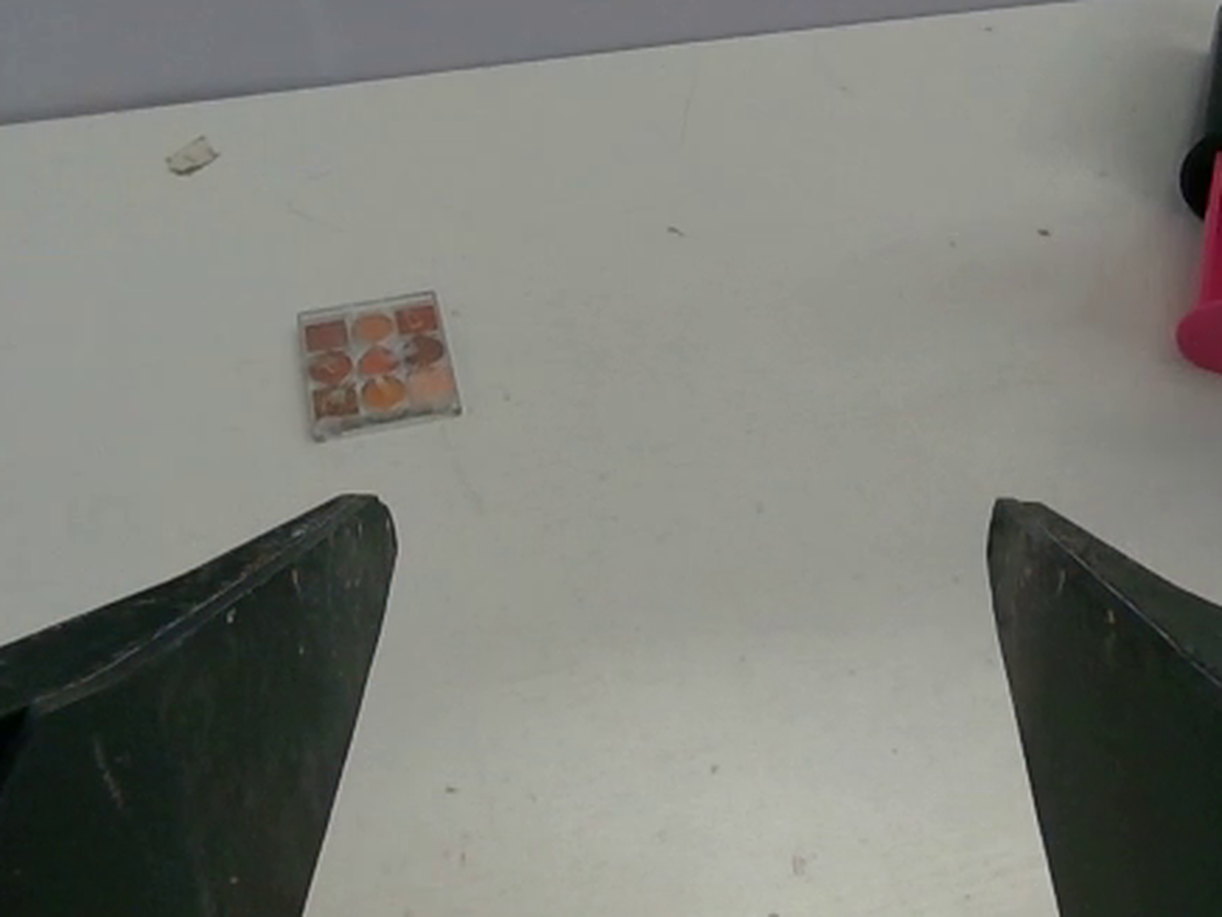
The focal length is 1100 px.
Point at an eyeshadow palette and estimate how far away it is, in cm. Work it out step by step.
Pixel: (374, 354)
Endpoints: (307, 377), (447, 350)
Apparent size = sqrt((447 - 307)^2 + (377 - 350)^2) = 143 px
True size ≈ 6.4 cm
Distance = focal length * true size / apparent size = 1100 * 6.4 / 143 = 49.2 cm
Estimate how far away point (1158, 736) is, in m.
0.091
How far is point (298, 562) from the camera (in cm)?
12.0
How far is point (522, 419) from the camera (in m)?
0.499
